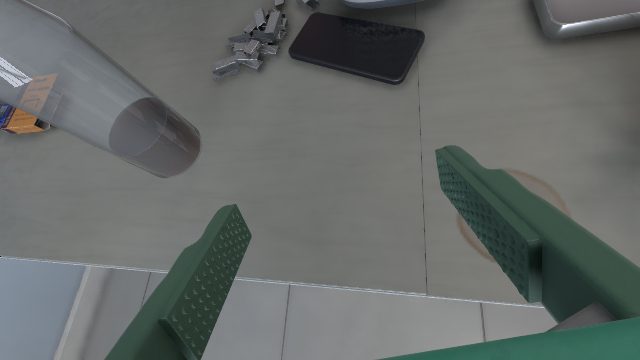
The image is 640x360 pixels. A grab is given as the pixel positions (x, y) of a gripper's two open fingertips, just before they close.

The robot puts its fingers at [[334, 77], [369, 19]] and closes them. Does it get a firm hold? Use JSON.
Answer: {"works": true}

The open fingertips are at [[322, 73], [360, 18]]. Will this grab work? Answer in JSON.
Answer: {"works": true}

